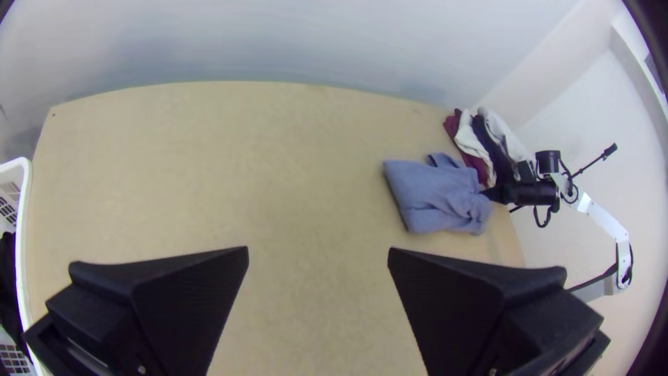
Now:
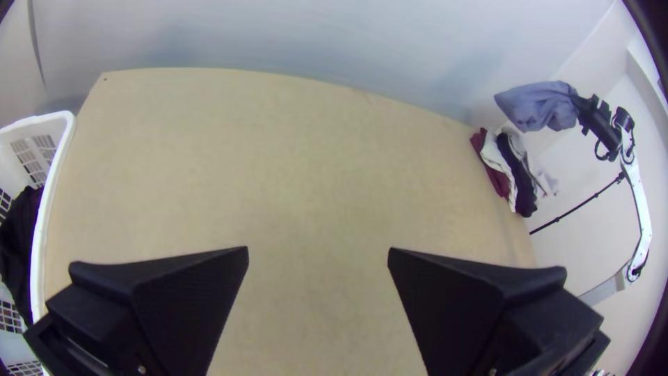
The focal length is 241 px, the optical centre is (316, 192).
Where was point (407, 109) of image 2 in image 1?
[371, 99]
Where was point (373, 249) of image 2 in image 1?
[334, 268]
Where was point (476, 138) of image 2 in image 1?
[450, 122]
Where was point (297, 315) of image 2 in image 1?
[260, 345]
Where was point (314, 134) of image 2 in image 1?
[263, 147]
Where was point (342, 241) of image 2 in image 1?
[299, 265]
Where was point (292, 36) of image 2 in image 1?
[239, 34]
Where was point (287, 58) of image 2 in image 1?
[236, 58]
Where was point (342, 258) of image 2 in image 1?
[301, 283]
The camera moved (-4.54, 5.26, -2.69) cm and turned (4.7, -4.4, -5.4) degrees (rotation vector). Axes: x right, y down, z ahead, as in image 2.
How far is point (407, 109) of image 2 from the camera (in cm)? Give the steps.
Match in image 1: (371, 99)
Lens distortion: too large to triangulate
Depth ≈ 57.2 cm
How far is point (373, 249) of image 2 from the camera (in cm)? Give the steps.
Match in image 1: (334, 268)
Lens distortion: small
Corrected for the turn = (334, 268) rotated by (-4.7, 4.4, 5.4) degrees = (345, 293)
Parallax in y = 293 − 249 = 44 px
Pixels from centre = 293 − 192 = 101 px
Depth = (focal length × move down − pixels from centre × move ahead) / parallax = (241 × 5.26 − 101 × (-2.69)) / 44 = (1267.66 − (-271.69)) / 44 = 1539.35 / 44 = 35.0 cm
